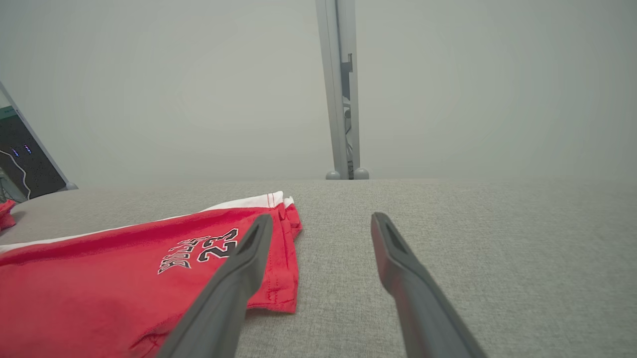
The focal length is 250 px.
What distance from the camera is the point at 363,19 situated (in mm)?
474

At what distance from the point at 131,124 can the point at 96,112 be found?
114mm

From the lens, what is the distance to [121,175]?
0.800 m

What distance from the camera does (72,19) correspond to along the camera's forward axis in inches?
21.91

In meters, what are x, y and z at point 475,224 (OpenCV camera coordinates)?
(0.150, 0.026, 0.230)

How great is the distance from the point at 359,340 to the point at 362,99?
20.31 inches

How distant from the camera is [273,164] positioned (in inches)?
26.47

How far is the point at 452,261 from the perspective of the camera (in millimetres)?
194

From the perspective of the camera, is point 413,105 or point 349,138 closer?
point 413,105

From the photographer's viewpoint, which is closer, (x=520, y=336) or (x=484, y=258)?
(x=520, y=336)

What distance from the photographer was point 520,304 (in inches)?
6.20

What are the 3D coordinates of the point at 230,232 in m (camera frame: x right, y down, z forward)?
(-0.082, 0.033, 0.229)

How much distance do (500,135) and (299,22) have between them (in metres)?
0.493

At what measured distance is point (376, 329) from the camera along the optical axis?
6.06 inches

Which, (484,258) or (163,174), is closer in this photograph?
(484,258)

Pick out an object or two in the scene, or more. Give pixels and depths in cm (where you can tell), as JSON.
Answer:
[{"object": "grey metal post", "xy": [336, 90], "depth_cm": 55.0}, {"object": "garment", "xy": [124, 278]}]

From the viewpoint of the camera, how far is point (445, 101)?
1.697 ft

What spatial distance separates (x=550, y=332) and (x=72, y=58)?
1.018m
